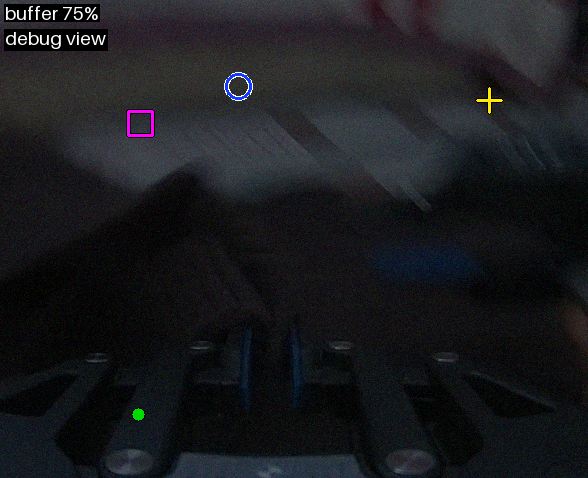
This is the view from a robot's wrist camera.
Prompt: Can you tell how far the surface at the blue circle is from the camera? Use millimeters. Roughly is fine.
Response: 557 mm

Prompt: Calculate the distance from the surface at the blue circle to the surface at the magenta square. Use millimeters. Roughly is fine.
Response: 129 mm

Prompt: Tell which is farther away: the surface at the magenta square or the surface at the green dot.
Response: the surface at the magenta square

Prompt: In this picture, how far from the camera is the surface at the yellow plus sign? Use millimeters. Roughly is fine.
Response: 737 mm

